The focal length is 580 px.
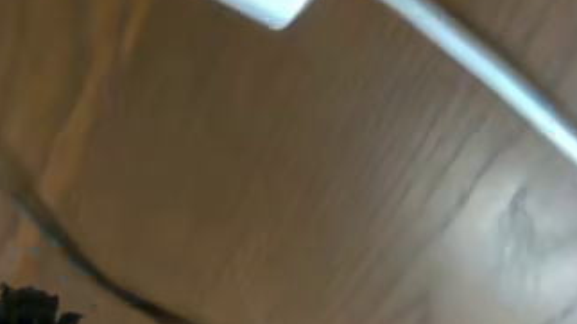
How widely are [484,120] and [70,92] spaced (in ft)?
0.63

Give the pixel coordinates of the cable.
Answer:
(167, 315)

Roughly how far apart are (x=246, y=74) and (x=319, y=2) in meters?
0.05

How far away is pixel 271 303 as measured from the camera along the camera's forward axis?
0.30 metres

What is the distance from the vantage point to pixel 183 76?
266 mm

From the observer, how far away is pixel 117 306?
0.33 metres

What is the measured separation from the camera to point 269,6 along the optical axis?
0.713 ft

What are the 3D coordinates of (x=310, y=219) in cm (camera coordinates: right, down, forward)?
(1.1, 2.7, 27.9)

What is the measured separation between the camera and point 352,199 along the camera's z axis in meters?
0.27

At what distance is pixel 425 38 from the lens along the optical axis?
0.761ft

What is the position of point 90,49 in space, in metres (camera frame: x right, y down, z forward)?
(-0.092, -0.053, 0.272)

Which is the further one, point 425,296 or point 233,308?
point 233,308

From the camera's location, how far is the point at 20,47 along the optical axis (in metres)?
0.28

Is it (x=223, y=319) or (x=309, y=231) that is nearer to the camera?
(x=309, y=231)

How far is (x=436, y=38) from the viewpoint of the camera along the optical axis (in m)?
0.23

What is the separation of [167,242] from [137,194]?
29mm

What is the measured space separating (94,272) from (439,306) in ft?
0.60

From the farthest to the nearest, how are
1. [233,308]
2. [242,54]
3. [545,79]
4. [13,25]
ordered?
[233,308] → [13,25] → [242,54] → [545,79]
